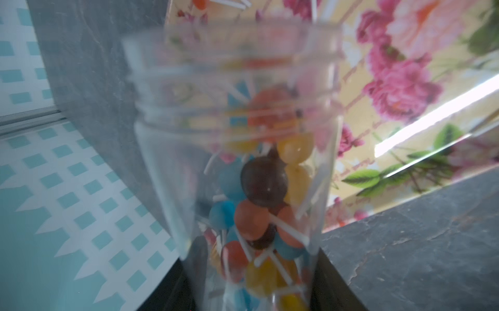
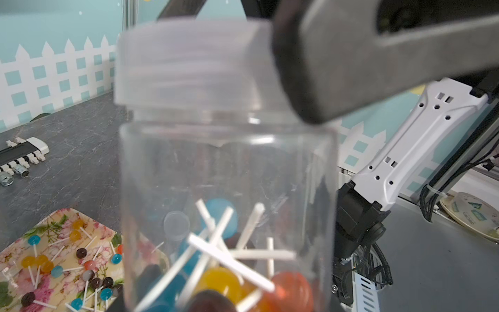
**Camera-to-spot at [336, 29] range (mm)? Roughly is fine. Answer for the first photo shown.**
100mm.

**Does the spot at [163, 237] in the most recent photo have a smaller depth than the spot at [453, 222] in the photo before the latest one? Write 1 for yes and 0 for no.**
1

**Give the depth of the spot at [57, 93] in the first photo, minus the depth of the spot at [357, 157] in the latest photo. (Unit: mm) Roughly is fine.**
-377mm.

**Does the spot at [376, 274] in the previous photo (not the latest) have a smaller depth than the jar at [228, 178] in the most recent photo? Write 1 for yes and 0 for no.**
0

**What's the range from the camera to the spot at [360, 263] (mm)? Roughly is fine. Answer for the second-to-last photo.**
167mm.

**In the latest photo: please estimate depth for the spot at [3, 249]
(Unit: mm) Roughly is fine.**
306mm.

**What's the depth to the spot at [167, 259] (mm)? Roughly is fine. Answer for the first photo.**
463mm.

